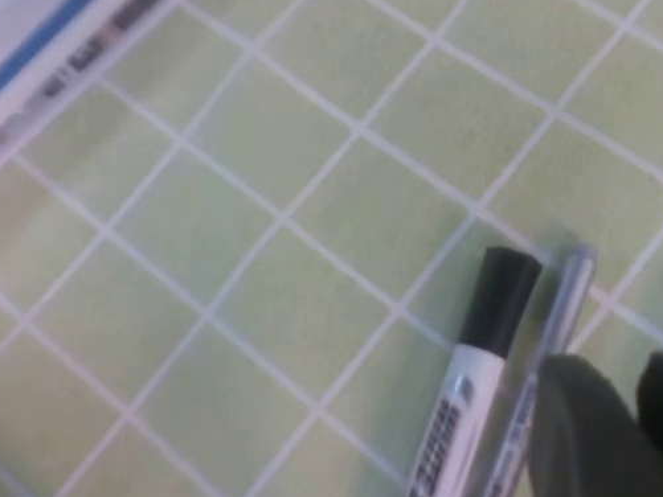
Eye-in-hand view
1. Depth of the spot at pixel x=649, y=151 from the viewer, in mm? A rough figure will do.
It's roughly 255 mm from the lens.
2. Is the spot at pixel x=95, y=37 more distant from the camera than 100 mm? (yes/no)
yes
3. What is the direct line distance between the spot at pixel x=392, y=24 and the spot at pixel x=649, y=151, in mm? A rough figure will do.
Straight line: 94 mm.
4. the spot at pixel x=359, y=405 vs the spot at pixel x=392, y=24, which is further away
the spot at pixel x=392, y=24
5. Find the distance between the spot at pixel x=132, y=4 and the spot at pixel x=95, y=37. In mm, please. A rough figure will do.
I get 18 mm.
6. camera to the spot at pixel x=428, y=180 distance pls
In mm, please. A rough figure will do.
Its depth is about 261 mm.
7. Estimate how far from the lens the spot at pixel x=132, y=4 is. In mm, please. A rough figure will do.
Approximately 290 mm.
